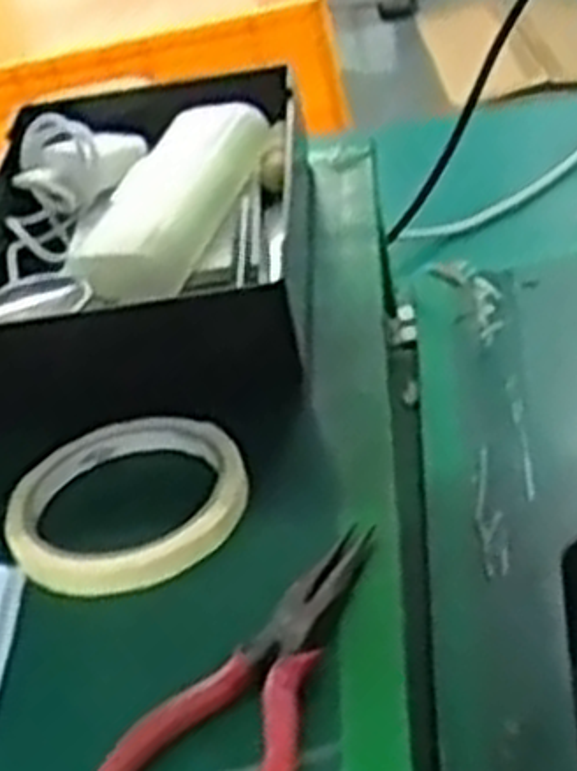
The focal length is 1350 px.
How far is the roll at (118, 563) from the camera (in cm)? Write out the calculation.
Opposite edges: (9, 553), (242, 456)
Actual span: about 10.0 cm
Span in the image = sqrt((242 - 9)^2 + (553 - 456)^2) = 252 px
Distance = focal length * actual span / span in the image = 1350 * 10.0 / 252 = 53.6 cm
